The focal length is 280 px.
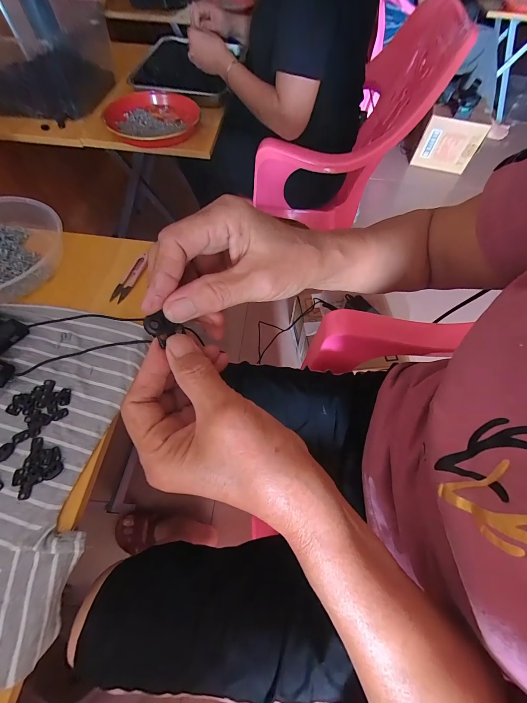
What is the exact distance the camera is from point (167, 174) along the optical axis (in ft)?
2.725

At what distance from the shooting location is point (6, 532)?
295 millimetres

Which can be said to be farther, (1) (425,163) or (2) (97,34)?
(1) (425,163)

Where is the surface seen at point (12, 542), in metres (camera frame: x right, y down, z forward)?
(-0.257, 0.196, 0.290)

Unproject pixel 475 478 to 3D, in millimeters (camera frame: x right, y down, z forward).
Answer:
(140, 84, 188)

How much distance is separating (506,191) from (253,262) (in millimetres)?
227

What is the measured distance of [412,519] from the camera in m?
0.258

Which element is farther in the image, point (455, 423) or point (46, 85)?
point (46, 85)

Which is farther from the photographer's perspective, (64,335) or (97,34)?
(97,34)

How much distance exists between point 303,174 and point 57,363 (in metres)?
0.682

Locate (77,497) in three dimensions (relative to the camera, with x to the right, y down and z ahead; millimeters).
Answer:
(-206, 161, 314)

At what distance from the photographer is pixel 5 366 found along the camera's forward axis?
1.207 feet

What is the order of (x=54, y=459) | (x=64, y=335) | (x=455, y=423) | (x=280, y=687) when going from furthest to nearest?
1. (x=64, y=335)
2. (x=54, y=459)
3. (x=280, y=687)
4. (x=455, y=423)

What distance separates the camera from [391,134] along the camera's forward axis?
63.7 cm

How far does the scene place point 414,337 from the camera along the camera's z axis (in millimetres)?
448

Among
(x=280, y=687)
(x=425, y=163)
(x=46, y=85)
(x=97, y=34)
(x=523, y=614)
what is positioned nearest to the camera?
(x=523, y=614)

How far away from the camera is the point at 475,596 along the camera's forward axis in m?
0.163

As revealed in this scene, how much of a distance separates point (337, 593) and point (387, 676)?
57 millimetres

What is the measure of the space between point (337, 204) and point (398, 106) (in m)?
0.277

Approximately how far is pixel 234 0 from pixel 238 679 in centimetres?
205.0

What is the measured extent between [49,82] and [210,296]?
36.35 inches

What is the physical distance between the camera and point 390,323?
0.445m

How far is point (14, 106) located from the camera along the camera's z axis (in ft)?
2.217
